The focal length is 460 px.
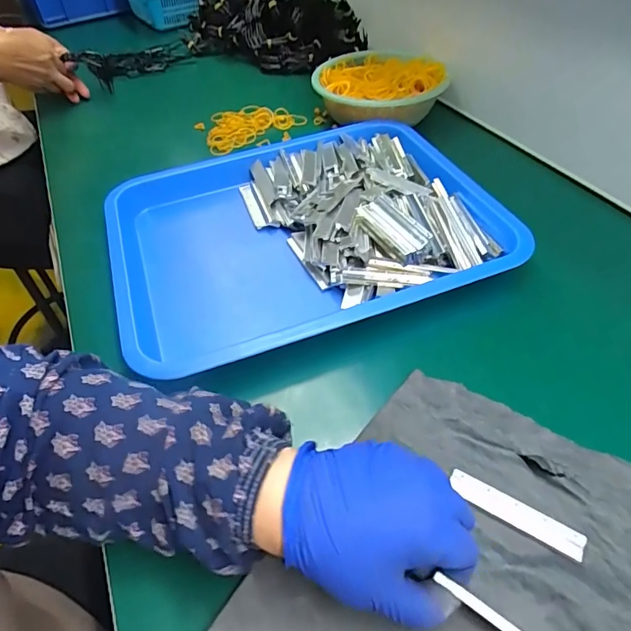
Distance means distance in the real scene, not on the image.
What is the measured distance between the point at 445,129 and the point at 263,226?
328 mm

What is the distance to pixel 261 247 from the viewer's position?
1.626 ft

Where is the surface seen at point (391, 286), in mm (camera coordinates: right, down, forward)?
(71, -28, 431)

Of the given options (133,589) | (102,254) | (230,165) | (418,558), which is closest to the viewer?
(418,558)

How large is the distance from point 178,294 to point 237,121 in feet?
1.173

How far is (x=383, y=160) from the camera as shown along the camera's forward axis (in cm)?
55.9

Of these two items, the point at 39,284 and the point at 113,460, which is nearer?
the point at 113,460

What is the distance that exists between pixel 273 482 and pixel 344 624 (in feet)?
0.314

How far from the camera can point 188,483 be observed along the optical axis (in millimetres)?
255

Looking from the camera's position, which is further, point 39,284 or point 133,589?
point 39,284

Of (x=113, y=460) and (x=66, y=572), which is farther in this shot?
(x=66, y=572)

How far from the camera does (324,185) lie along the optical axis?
0.511 meters

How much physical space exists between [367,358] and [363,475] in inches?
6.56

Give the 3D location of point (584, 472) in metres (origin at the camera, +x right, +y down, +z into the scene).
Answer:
(0.184, 0.106, 0.330)

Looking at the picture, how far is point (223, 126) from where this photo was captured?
67.6 centimetres

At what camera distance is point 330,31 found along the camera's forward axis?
0.808m

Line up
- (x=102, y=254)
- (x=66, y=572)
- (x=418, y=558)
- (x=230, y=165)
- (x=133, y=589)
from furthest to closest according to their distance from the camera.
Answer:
1. (x=102, y=254)
2. (x=230, y=165)
3. (x=66, y=572)
4. (x=133, y=589)
5. (x=418, y=558)

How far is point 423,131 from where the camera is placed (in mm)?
666

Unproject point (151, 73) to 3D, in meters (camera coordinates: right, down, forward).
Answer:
(-0.323, -0.478, 0.871)

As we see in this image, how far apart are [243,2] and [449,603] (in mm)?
953

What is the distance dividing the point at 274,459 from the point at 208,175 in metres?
0.403

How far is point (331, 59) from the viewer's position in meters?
0.686

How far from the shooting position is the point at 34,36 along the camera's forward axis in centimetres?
72.2
